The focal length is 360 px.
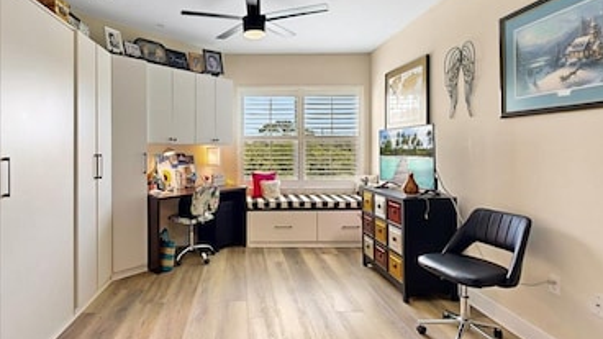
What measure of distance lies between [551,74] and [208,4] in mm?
2593

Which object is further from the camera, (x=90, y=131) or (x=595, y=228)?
(x=90, y=131)

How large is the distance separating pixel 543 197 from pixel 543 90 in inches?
25.1

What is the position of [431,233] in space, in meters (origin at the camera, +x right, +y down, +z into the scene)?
(1.01, 0.50, 3.22)

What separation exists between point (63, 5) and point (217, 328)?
2.51 m

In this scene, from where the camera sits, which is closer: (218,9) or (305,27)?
(218,9)

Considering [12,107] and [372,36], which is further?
[372,36]

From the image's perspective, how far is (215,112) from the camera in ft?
14.4

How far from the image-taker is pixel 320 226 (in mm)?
4609

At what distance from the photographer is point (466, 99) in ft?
10.2

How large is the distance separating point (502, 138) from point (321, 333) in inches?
71.9

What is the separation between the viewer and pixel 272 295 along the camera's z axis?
3.11 m

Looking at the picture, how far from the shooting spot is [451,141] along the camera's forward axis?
337 cm

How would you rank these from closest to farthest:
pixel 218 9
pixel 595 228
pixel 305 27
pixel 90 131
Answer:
1. pixel 595 228
2. pixel 90 131
3. pixel 218 9
4. pixel 305 27

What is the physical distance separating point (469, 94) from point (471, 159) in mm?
519

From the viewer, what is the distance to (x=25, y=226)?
180 centimetres

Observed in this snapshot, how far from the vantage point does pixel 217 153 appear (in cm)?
483

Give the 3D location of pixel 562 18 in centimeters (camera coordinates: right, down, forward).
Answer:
(140, -85, 220)

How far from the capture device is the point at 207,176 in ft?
15.3

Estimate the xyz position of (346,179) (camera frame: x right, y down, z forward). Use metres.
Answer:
(0.55, 0.11, 5.28)

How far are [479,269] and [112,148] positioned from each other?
2.99 meters

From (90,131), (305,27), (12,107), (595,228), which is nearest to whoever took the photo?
(12,107)

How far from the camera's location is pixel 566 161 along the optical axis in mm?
2280
